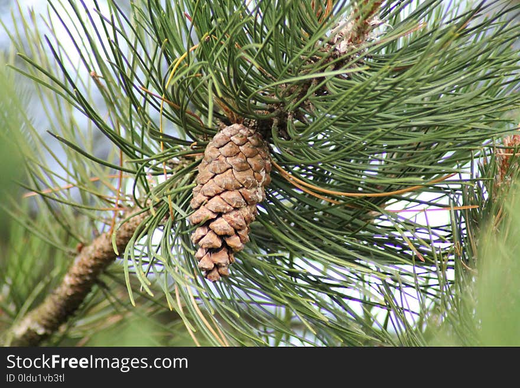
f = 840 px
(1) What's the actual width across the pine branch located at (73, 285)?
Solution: Approx. 0.017 m
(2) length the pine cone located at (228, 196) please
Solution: Approx. 0.074 m
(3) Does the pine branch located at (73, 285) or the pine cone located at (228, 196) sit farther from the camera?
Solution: The pine branch
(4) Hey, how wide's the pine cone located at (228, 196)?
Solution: Approx. 0.032 m
